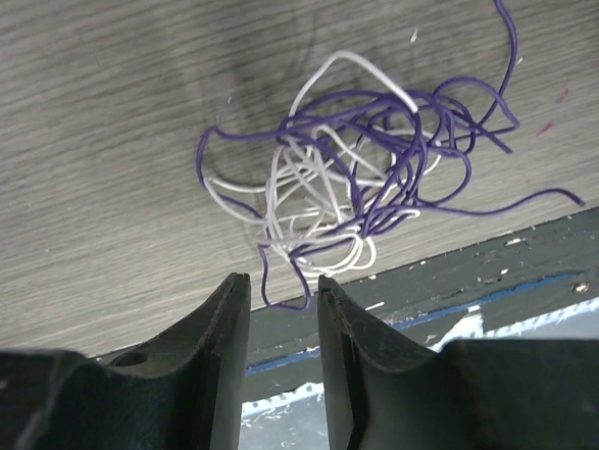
> Find the depth of the point at <152, 225>.
Options: 0.028 m | 0.173 m | 0.052 m | 0.094 m
0.173 m
> does the point at <314, 418> exceed 0.14 m in distance from the camera
Options: Yes | No
Yes
> Between the point at <576, 144> and the point at <72, 158>, what's closest to the camera?
Options: the point at <576, 144> | the point at <72, 158>
the point at <72, 158>
> What's the depth of the point at <288, 65> in this frame?
Options: 0.237 m | 0.664 m | 0.141 m | 0.396 m
0.141 m
> Who's closer to the camera, the point at <125, 331> or the point at <376, 114>?
Options: the point at <125, 331> | the point at <376, 114>
the point at <376, 114>
> Estimate how far the point at <152, 225> lies from the point at <125, 331> in the physical scene.
Options: 0.117 m | 0.174 m | 0.053 m | 0.079 m
0.079 m
> Length of the straight line joining the point at <576, 144> and the point at <288, 65>?
Options: 0.152 m | 0.079 m
0.152 m
